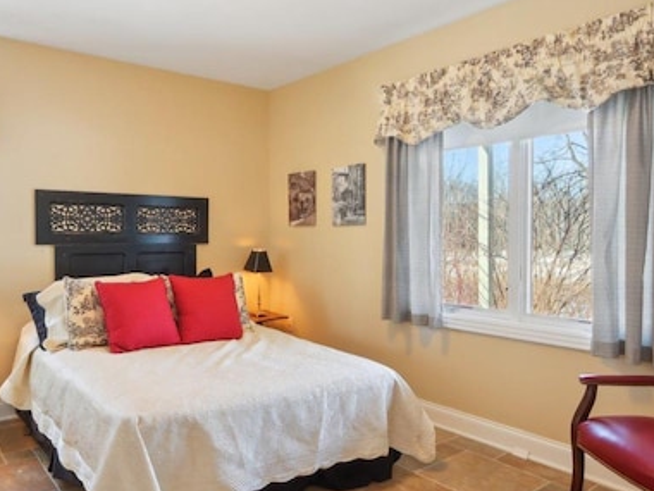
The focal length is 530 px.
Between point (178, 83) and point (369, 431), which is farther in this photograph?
point (178, 83)

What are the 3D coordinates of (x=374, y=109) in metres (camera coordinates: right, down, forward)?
(0.33, -0.99, 3.82)

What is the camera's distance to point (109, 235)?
3846mm

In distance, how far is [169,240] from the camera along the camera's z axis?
4177 mm

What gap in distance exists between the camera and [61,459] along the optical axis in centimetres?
236

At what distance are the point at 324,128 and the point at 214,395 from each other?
2.58 meters

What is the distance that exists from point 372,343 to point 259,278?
1321 mm

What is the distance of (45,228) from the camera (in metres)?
3.54

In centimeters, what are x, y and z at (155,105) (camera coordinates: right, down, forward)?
(-138, -112, 408)

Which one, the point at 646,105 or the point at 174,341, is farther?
the point at 174,341

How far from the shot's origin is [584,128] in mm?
2887

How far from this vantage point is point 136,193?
3.99m

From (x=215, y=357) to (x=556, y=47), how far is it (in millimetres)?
2433

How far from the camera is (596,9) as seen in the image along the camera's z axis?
2.74 m

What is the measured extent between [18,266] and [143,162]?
1185 mm

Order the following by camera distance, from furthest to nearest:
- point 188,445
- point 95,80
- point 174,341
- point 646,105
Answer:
point 95,80 → point 174,341 → point 646,105 → point 188,445

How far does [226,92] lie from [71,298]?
231cm

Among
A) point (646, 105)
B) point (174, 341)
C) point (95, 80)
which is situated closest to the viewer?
point (646, 105)

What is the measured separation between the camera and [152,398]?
216cm

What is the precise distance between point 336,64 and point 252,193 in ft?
4.44

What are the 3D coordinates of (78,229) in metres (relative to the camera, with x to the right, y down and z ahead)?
(-1.81, -0.11, 3.70)

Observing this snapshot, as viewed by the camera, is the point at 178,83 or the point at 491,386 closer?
the point at 491,386

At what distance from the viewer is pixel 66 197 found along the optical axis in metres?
3.62
